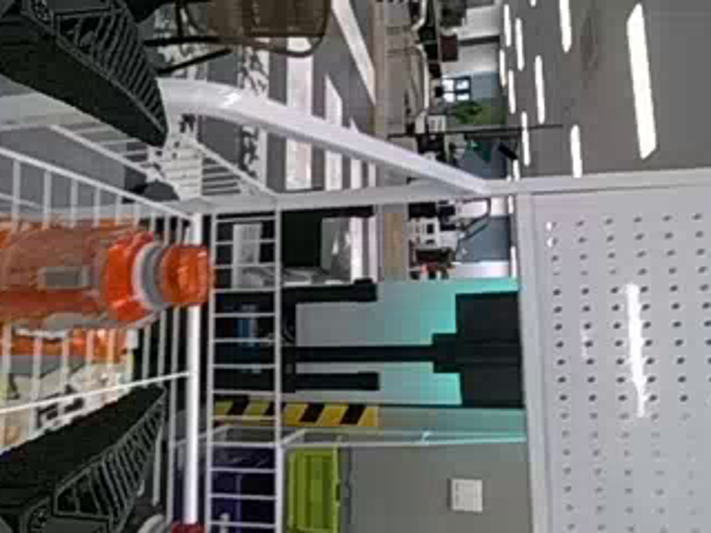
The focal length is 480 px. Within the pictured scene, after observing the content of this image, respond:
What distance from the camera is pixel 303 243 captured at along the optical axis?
84.10 inches

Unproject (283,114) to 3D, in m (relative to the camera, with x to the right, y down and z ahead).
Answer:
(-0.045, -0.096, 0.303)

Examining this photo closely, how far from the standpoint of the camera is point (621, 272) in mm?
435

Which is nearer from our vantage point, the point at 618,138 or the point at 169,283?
the point at 169,283

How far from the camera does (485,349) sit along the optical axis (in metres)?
1.316

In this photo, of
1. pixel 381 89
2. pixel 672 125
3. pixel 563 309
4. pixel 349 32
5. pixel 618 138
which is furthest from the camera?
pixel 381 89

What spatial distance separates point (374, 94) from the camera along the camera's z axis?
667.1 centimetres

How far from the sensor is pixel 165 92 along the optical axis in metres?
0.255

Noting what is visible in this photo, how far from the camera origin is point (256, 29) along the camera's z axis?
6.064ft

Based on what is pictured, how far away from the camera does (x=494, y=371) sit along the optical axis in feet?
4.420

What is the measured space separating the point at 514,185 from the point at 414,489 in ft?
6.023

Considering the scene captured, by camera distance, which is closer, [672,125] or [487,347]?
[487,347]

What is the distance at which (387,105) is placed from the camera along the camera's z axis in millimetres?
6873

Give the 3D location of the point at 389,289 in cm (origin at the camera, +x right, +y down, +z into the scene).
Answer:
(14.8, 10.0, 206.0)

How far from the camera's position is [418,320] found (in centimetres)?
201.3

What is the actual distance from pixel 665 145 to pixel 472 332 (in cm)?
321.4

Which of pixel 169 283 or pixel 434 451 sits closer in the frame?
pixel 169 283

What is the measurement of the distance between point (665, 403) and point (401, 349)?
0.967 metres

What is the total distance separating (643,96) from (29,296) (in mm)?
4564

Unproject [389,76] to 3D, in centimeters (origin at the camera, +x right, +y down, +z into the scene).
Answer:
(51.4, -282.4, 712.7)

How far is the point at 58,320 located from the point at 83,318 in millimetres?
18

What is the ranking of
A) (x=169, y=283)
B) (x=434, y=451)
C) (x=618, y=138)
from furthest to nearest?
(x=618, y=138) → (x=434, y=451) → (x=169, y=283)

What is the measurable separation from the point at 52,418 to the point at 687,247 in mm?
642
